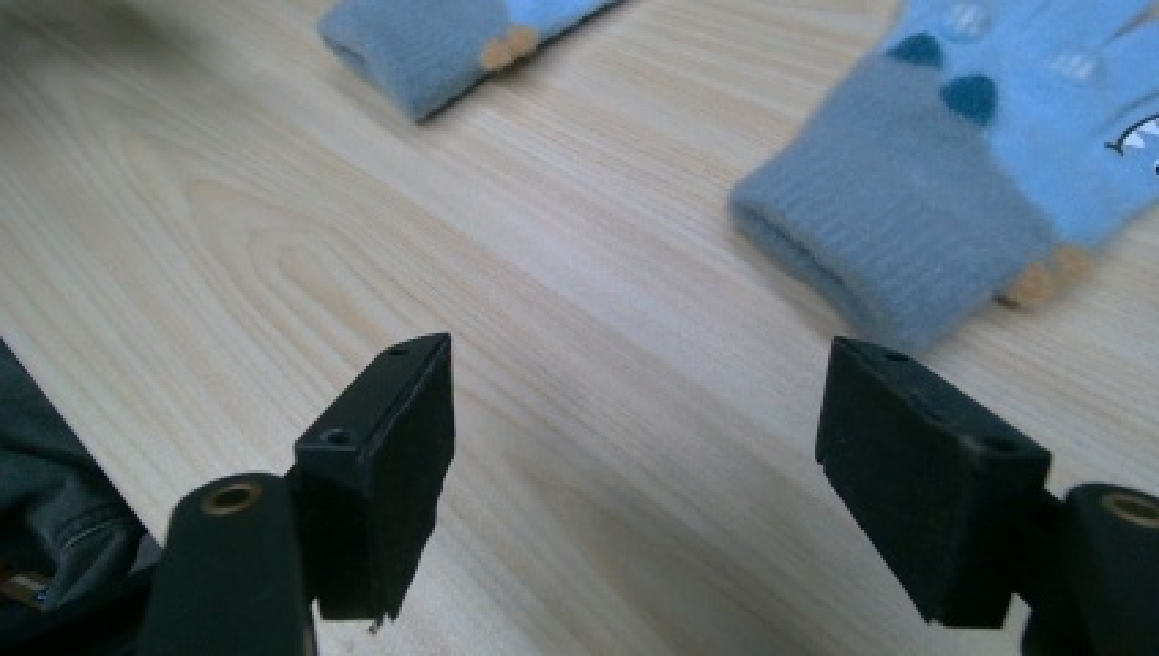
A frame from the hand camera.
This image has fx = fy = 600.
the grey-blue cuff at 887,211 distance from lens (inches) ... 5.1
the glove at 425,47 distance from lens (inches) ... 7.1
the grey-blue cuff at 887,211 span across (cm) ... 5.8
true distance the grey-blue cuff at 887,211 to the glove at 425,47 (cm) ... 13.8
